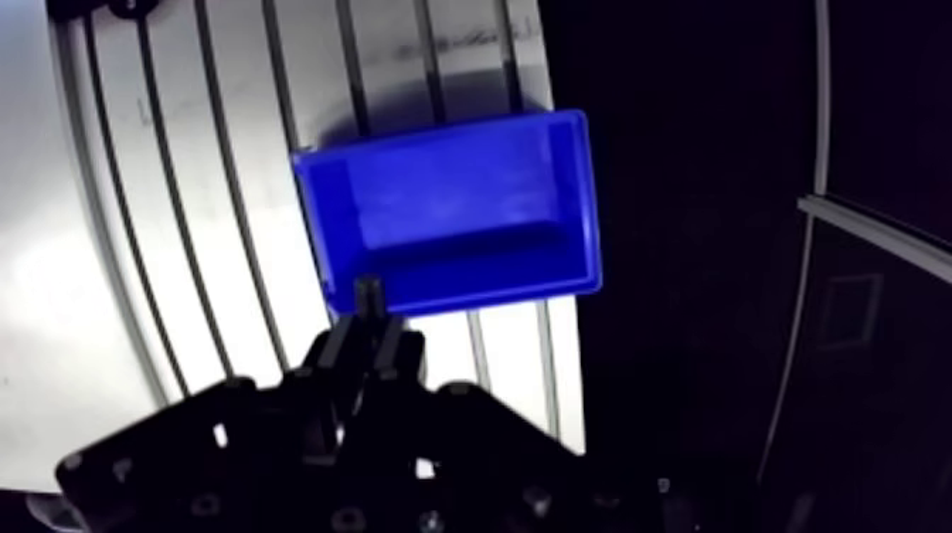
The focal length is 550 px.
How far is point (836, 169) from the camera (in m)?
1.273
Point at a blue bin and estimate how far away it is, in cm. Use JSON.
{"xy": [451, 207], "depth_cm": 36.2}
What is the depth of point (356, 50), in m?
0.329
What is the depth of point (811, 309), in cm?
145.9
